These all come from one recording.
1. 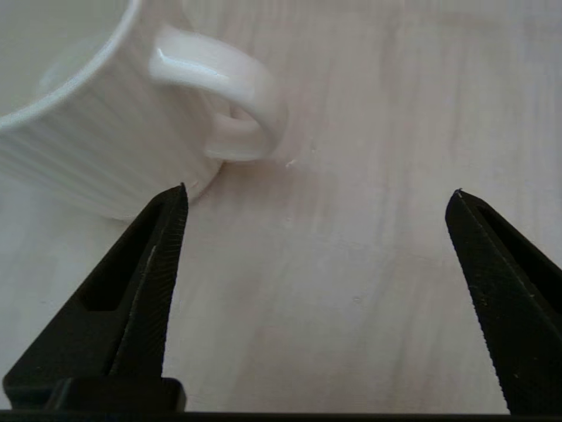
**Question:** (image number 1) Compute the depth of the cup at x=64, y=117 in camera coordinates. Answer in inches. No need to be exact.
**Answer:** 4in

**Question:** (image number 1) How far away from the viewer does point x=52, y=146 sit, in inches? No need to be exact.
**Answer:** 4in

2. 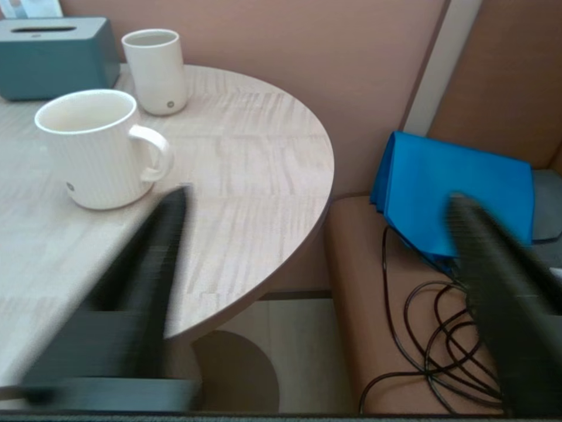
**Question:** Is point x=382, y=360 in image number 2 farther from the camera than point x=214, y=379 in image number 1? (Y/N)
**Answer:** Y

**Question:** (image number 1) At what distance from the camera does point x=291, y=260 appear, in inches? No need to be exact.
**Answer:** 7in

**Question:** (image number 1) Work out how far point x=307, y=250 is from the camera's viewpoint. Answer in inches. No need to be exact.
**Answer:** 7in

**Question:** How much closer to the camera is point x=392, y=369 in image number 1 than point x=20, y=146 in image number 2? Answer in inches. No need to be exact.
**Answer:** 13in

